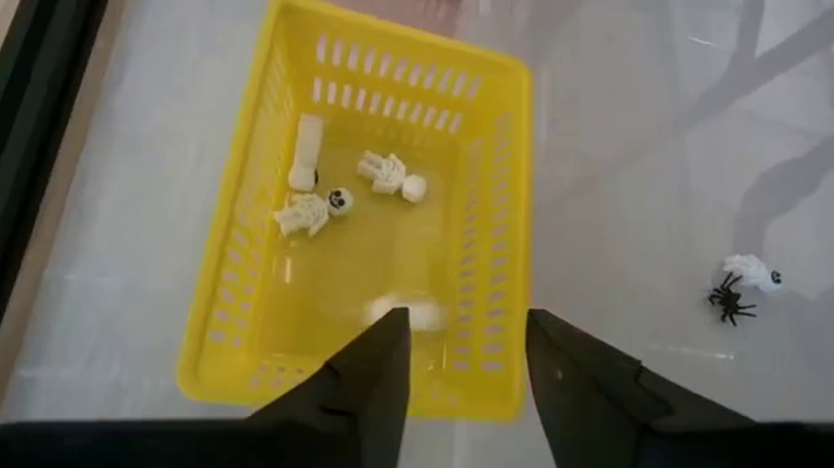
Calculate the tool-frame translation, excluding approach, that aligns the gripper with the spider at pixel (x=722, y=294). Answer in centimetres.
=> Right 16.5cm, down 6.0cm.
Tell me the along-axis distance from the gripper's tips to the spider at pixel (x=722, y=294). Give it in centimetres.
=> ~14.3cm.
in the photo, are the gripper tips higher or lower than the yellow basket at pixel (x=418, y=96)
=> Lower.
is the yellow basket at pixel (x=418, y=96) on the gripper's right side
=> No.
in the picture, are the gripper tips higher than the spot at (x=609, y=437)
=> Yes.
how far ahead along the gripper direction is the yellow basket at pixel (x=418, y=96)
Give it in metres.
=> ~0.130m.
